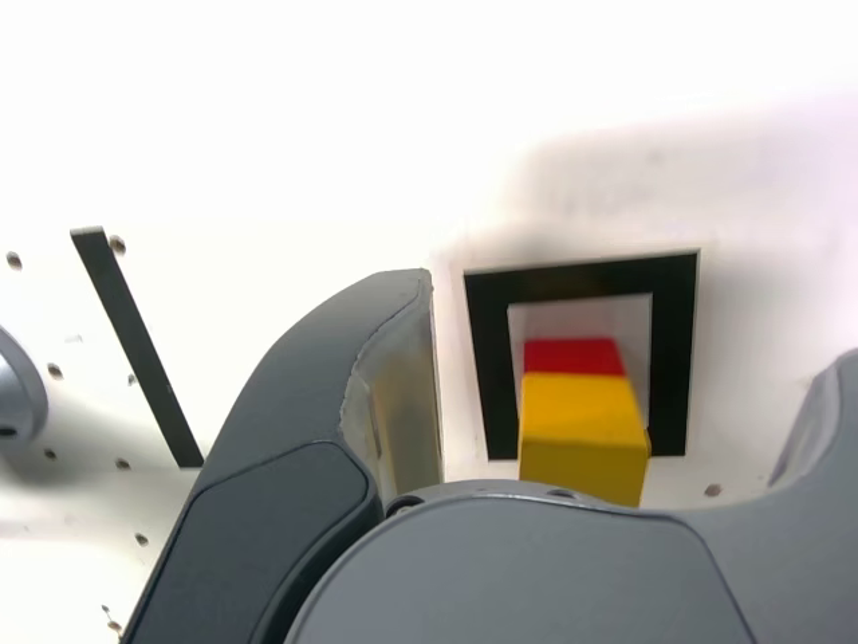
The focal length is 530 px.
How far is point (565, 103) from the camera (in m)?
0.197
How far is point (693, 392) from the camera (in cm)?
24.0
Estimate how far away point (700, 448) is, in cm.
25.2
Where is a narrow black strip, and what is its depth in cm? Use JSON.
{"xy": [90, 242], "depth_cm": 25.7}
